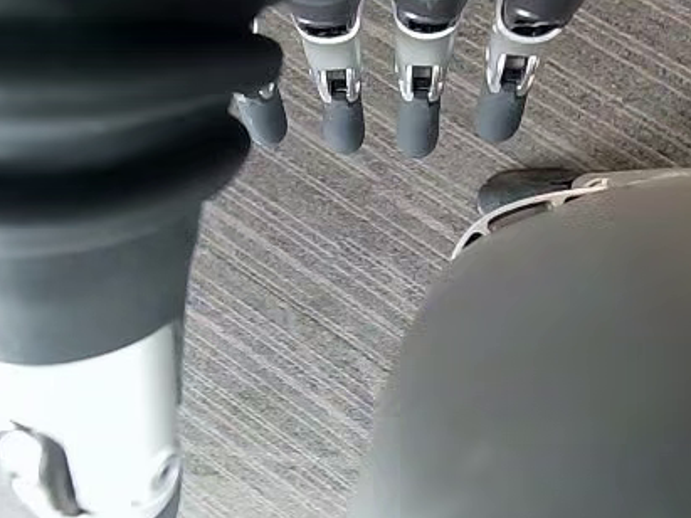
Prompt: Work out how much farther the spot at (x=276, y=350) lies from the camera than the spot at (x=510, y=322) does.
1) 337 millimetres 2) 848 millimetres 3) 535 millimetres 4) 1346 millimetres
Response: 3

Prompt: distance camera the spot at (x=281, y=335)
1) 693 millimetres 2) 354 millimetres 3) 181 millimetres
Response: 1

Prompt: If I'm looking through this camera, how far away is the spot at (x=532, y=308)?
1) 115 millimetres 2) 167 millimetres
Response: 2

Prompt: Could you estimate how far the spot at (x=527, y=444) is from the camera?
1) 135 millimetres 2) 280 millimetres 3) 31 millimetres 4) 65 millimetres
Response: 1

Prompt: Is the spot at (x=247, y=322) more in the foreground than the spot at (x=496, y=428)?
1) No 2) Yes
Response: 1

